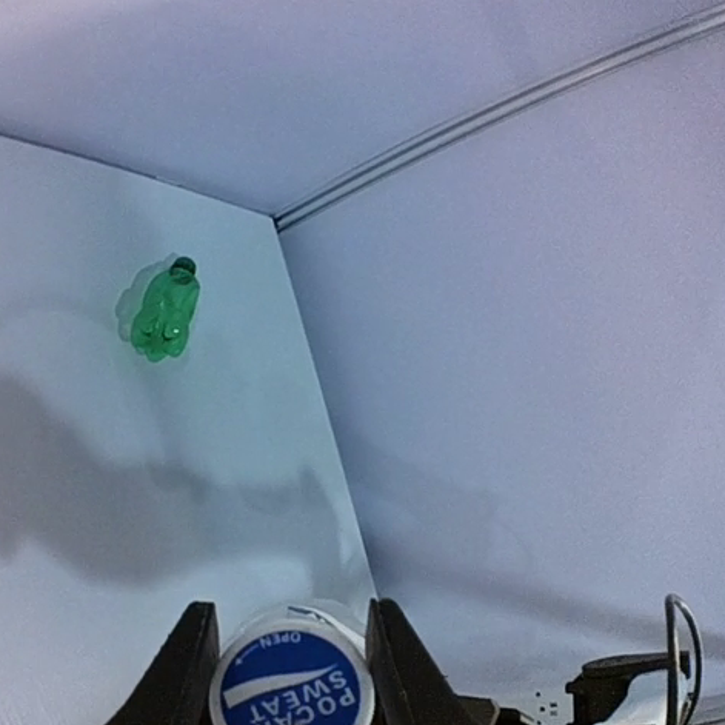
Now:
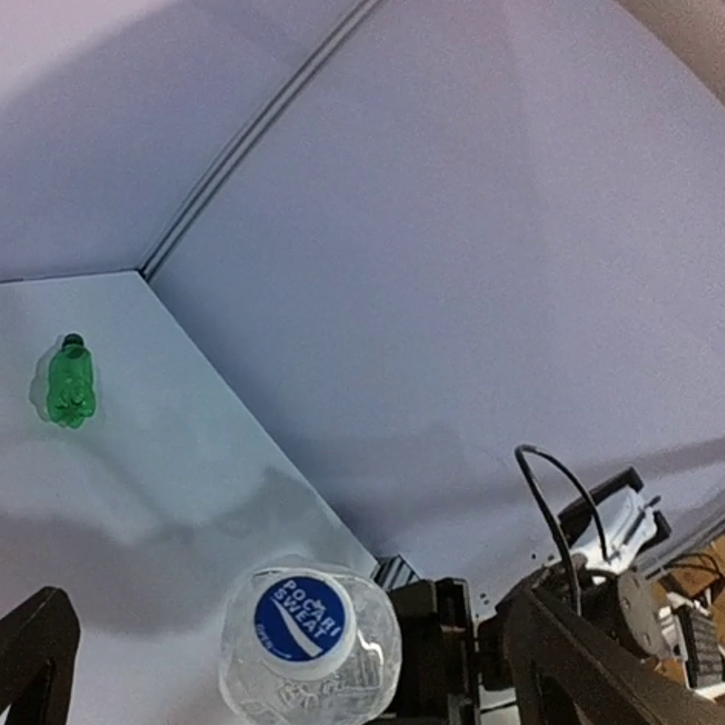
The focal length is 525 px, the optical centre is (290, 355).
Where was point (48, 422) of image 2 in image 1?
[125, 342]
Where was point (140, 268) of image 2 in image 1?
[276, 217]
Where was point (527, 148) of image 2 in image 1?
[713, 277]
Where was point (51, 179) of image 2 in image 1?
[234, 88]
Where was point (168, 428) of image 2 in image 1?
[243, 397]
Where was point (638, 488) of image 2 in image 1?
[682, 674]
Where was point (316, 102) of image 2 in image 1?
[525, 132]
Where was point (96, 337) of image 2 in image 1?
[208, 271]
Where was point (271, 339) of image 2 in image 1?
[378, 347]
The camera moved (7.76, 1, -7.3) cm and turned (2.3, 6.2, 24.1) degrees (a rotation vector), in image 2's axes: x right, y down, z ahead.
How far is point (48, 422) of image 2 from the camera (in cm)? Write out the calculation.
Match in image 1: (125, 342)
Lens distortion: too large to triangulate
Depth by eye ≈ 60.0 cm
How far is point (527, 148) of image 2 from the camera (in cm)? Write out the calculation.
Match in image 1: (713, 277)
Lens distortion: too large to triangulate
Depth by eye ≈ 70.6 cm
